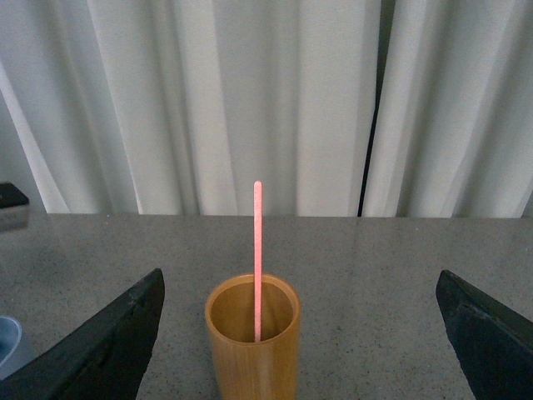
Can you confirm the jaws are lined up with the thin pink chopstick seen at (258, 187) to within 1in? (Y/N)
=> N
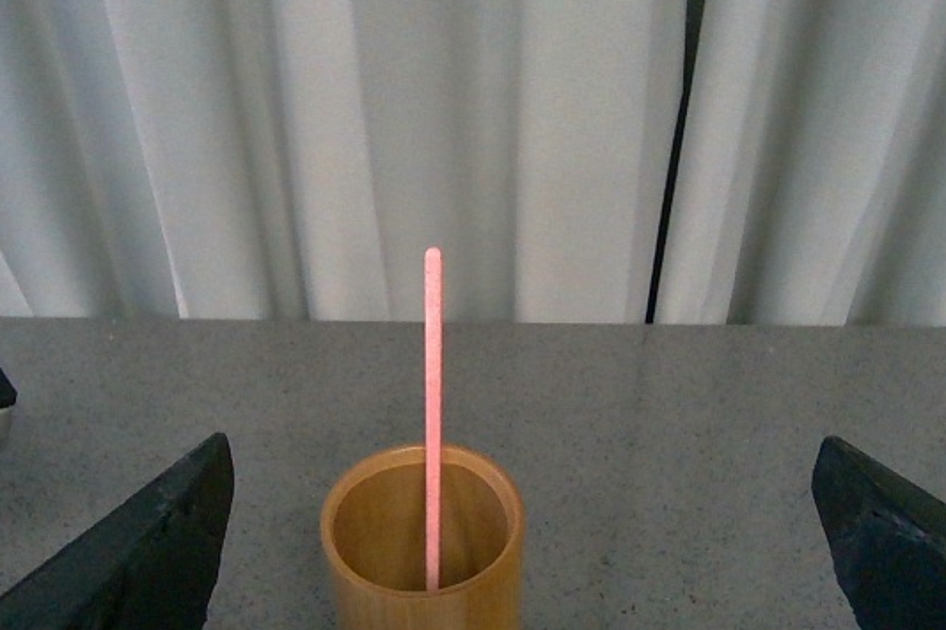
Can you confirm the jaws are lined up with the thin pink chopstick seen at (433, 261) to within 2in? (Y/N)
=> N
